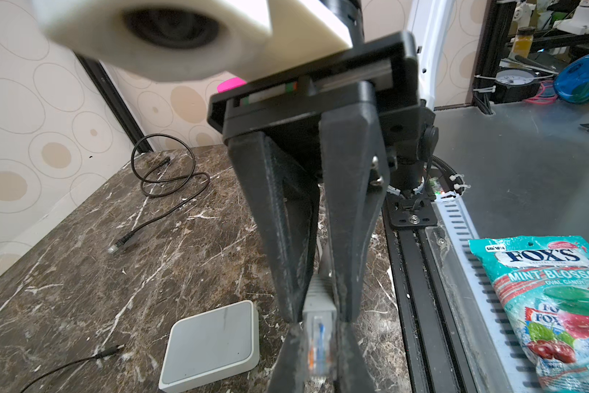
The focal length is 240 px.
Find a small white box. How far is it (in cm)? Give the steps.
Position in the image: (214, 339)
Edge pixels: (163, 361), (258, 331)
Span in pixels = √((258 - 163)² + (361 - 331)²) = 100 px
Actual span ≈ 10.8 cm
Depth = focal length · actual span / span in pixels = 240 · 10.8 / 100 = 25.9 cm
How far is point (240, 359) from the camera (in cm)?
26.6
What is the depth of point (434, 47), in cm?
32.7
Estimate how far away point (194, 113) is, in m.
0.74
